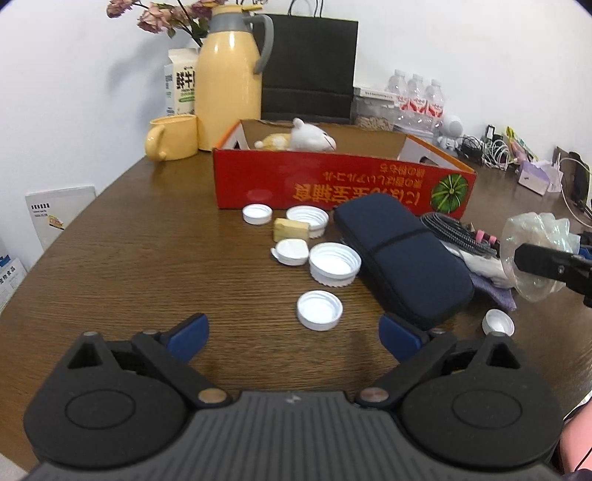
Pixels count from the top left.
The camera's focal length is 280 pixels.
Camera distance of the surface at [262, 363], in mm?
Approximately 153 mm.
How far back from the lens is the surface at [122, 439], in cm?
Approximately 3.7 cm.
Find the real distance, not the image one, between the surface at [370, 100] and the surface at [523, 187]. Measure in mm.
Approximately 505 mm.
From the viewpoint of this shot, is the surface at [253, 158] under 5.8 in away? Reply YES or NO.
NO.
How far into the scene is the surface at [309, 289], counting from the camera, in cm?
Approximately 20.8 cm.
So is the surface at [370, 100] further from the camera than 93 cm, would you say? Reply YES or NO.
NO.
